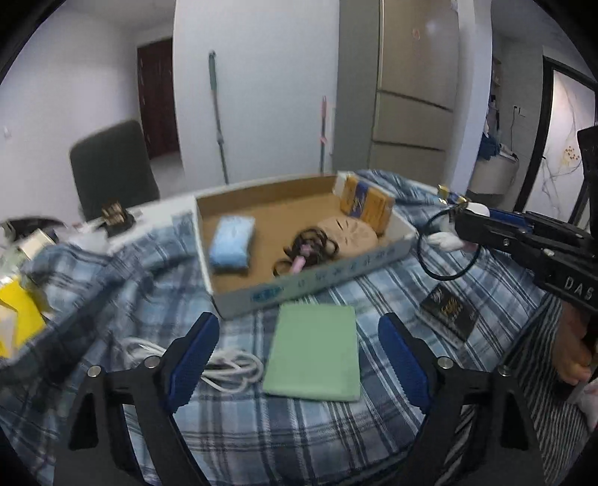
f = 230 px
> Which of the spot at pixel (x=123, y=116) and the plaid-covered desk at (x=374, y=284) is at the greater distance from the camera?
spot at pixel (x=123, y=116)
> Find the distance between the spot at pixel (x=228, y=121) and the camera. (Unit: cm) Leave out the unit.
112.6
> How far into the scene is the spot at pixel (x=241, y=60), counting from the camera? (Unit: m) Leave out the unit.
0.906
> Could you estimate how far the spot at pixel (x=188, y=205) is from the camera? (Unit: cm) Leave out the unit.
38.0
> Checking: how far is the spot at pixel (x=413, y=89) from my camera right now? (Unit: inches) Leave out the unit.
30.4
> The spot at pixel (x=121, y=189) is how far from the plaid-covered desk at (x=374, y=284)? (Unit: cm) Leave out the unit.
104.5
